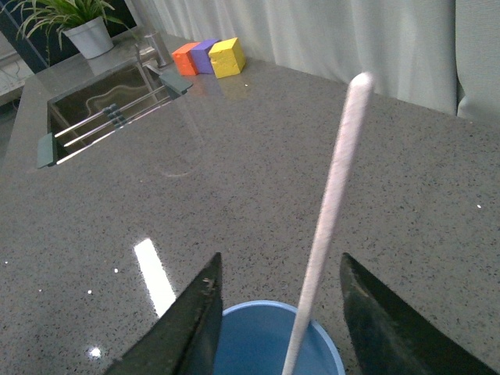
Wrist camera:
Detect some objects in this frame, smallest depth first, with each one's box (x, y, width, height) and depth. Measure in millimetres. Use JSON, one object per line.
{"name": "white stick", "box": [282, 73, 91, 302], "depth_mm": 71}
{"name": "white curtain", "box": [135, 0, 365, 121], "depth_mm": 375}
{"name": "yellow block", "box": [209, 38, 37, 40], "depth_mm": 670}
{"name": "purple block", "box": [190, 39, 30, 35], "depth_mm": 717}
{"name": "orange block", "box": [172, 42, 27, 34], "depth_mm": 752}
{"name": "metal faucet", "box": [133, 0, 40, 69], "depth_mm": 868}
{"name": "green potted plant", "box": [9, 0, 114, 59], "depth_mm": 1251}

